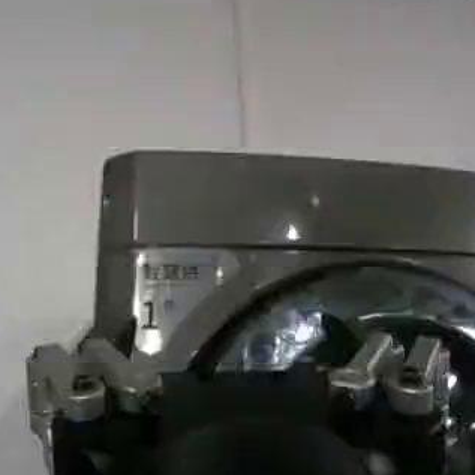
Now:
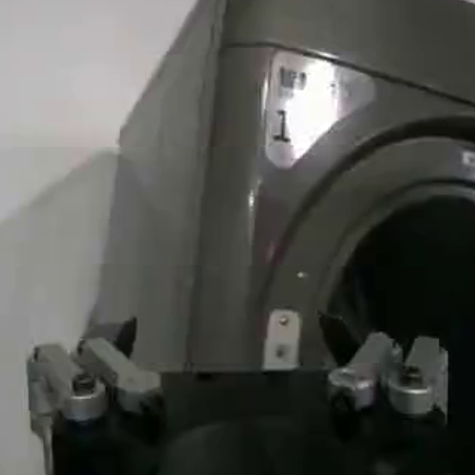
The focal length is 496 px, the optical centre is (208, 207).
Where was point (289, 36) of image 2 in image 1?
[155, 235]
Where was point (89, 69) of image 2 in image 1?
[78, 250]
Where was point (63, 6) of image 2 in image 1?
[50, 201]
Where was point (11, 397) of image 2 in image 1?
out of view
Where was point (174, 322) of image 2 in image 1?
out of view
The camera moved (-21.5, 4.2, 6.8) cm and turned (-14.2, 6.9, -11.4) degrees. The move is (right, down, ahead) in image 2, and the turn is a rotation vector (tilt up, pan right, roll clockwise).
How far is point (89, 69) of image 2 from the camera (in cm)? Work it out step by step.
Match in image 1: (78, 250)
Lens distortion: small
Corrected for the turn = (78, 250) rotated by (14.2, -6.9, 11.4) degrees = (15, 92)
Disparity in x = 15 − 89 = -74 px
Pixels from centre = 15 − 208 = -193 px
Depth = (focal length × move right − pixels from centre × move ahead) ÷ disparity = (496 × (-21.5) − (-193) × 6.8) ÷ (-74) = (-10664 − (-1312.4)) ÷ (-74) = -9351.6 ÷ (-74) = 126.4 cm
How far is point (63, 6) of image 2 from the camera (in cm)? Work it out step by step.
Match in image 1: (50, 201)
Lens distortion: small
Corrected for the turn = (50, 201) rotated by (14.2, -6.9, 11.4) degrees = (-10, 31)
Disparity in x = -10 − 63 = -73 px
Pixels from centre = -10 − 208 = -218 px
Depth = (focal length × move right − pixels from centre × move ahead) ÷ disparity = (496 × (-21.5) − (-218) × 6.8) ÷ (-73) = (-10664 − (-1482.4)) ÷ (-73) = -9181.6 ÷ (-73) = 125.8 cm
